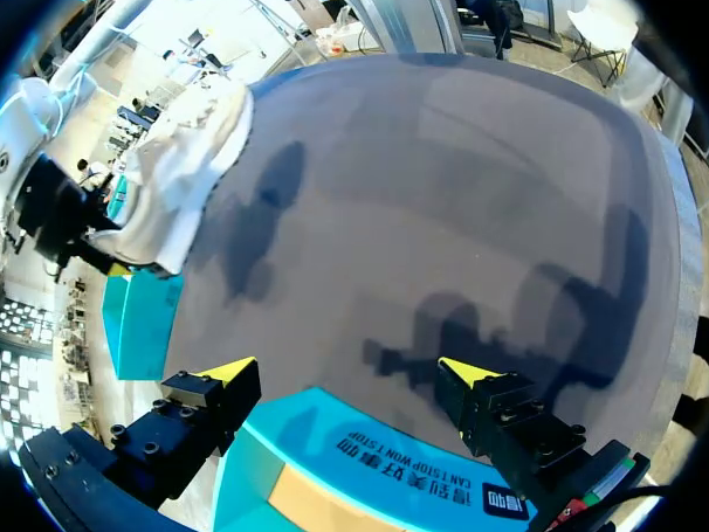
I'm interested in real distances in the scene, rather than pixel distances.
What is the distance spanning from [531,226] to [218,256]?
0.517 m

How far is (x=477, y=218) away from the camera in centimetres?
26.5

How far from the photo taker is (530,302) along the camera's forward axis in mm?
220

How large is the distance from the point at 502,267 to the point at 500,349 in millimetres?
90

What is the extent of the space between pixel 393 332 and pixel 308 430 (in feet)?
0.470

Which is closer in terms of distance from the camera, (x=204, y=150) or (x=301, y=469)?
(x=301, y=469)

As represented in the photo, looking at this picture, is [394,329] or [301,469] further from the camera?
[394,329]

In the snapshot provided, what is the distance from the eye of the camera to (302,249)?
352 millimetres

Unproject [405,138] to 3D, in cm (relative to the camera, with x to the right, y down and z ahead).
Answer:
(7.7, -19.0, 32.9)

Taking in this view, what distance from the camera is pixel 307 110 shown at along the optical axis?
1.437 ft

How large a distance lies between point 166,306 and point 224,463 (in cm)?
42.2

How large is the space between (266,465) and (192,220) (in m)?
0.336

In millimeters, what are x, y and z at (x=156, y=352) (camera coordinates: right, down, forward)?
(-485, 212, 434)

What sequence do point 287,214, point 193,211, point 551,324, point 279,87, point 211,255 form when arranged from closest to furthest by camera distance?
1. point 551,324
2. point 193,211
3. point 287,214
4. point 211,255
5. point 279,87

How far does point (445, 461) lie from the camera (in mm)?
189

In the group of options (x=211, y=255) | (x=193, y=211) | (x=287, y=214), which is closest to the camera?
(x=193, y=211)

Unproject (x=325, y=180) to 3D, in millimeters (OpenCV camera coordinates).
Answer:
(-44, -132, 366)

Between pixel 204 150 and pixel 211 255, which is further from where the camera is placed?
pixel 211 255

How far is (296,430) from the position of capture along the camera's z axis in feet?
0.595

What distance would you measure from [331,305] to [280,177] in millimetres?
256

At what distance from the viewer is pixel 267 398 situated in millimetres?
319

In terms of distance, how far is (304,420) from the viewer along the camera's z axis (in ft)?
0.671

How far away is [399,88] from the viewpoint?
35.9 cm
